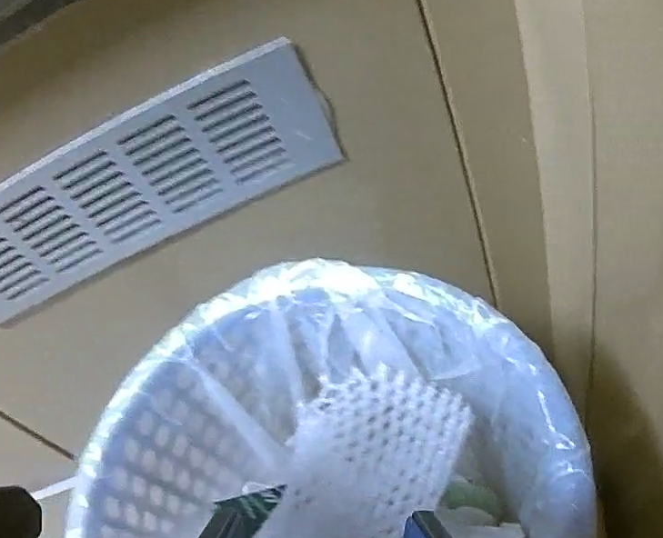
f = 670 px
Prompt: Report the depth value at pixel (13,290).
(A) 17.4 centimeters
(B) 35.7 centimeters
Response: B

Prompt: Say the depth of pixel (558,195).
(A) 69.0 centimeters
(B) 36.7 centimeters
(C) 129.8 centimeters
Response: B

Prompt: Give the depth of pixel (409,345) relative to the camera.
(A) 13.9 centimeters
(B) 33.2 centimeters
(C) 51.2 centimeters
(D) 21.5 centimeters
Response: B

